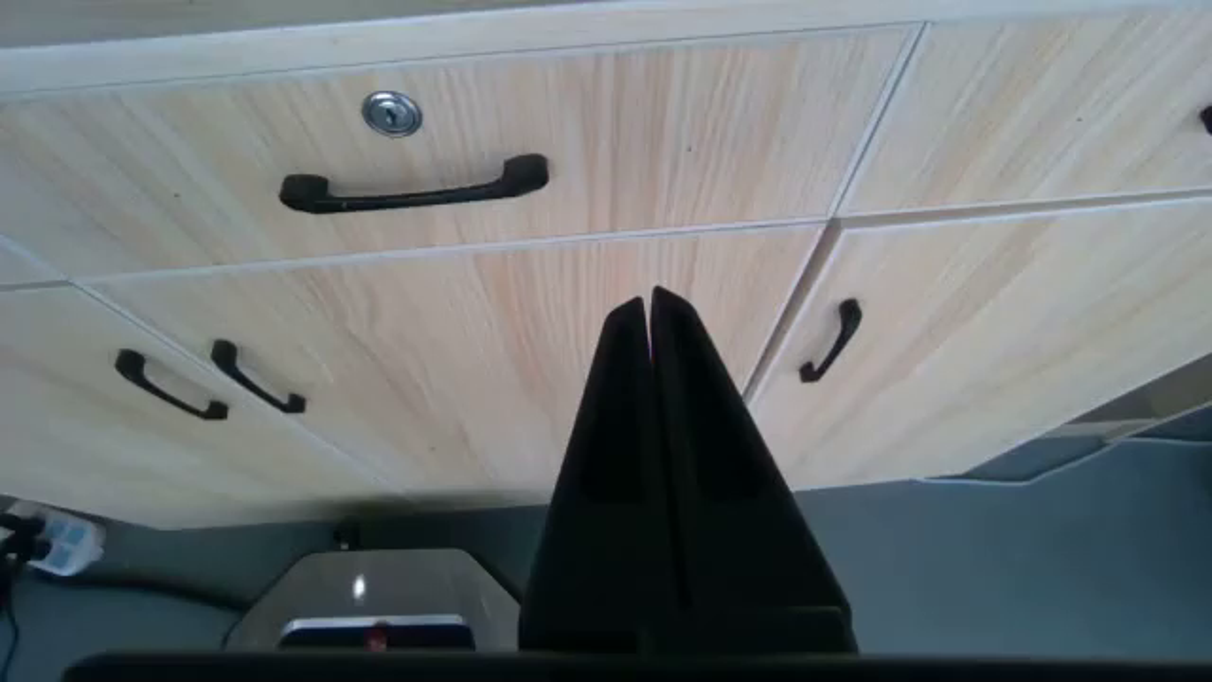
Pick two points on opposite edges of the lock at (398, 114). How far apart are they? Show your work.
Actual size ≈ 2.4 cm
Opposite edges: (362, 114), (421, 114)
Apparent size = 421 - 362 = 59 px
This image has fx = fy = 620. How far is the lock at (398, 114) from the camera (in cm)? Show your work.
Distance from the camera = focal length * actual size / apparent size = 620 * 2.4 / 59 = 25.2 cm
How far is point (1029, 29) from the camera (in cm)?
26.1
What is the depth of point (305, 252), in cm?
33.6
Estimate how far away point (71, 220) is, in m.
0.292
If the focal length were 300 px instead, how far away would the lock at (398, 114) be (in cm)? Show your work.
Distance from the camera = focal length * actual size / apparent size = 300 * 2.4 / 59 = 12.2 cm
